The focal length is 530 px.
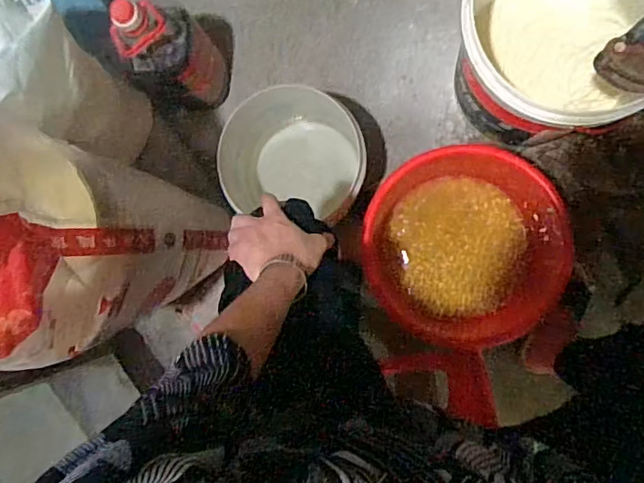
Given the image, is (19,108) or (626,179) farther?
(626,179)

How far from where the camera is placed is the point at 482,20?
102.7cm

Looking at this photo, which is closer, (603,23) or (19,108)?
(19,108)

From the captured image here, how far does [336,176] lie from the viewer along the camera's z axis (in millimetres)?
1334

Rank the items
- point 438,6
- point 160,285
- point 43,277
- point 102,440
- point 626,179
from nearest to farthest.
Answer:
point 102,440, point 43,277, point 160,285, point 626,179, point 438,6

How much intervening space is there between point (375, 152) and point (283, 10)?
0.407 meters

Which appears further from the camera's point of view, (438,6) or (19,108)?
(438,6)

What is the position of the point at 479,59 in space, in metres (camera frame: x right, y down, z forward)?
(0.235, -0.272, 0.796)

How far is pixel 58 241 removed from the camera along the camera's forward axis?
0.639m

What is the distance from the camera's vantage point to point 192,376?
405mm

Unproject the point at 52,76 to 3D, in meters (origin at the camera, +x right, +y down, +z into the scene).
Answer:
(-0.406, -0.249, 0.802)

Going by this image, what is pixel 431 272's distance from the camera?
1.052 meters

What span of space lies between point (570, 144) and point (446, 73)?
0.302 meters

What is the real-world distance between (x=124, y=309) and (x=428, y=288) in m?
0.567

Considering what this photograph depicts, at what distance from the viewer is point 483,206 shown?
103.0 centimetres

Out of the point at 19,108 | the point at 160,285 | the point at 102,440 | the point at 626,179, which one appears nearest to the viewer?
the point at 102,440

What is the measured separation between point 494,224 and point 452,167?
0.452ft

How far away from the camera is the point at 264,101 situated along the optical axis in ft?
3.708

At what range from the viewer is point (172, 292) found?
3.225 feet

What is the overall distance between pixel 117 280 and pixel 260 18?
77.6cm

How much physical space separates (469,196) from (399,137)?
0.244m

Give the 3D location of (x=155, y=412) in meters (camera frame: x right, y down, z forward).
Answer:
(-0.113, 0.116, 0.363)

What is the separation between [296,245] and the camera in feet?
2.166
